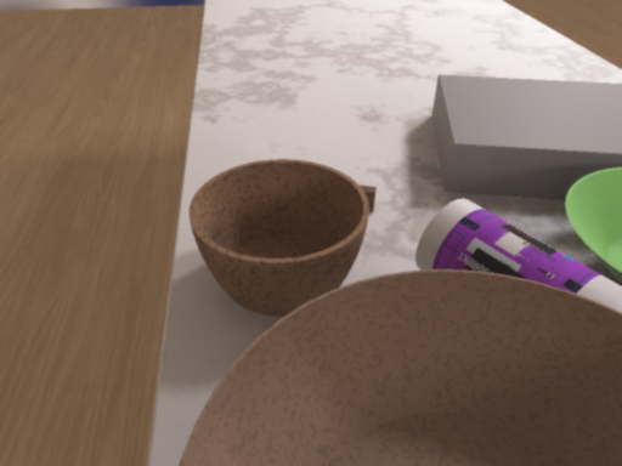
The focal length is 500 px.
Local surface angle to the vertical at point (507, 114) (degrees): 90
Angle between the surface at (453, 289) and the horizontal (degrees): 82
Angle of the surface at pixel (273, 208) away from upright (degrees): 17
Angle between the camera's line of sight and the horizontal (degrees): 38
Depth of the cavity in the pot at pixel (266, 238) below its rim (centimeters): 5.6
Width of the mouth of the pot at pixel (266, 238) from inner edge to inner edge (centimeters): 10.7
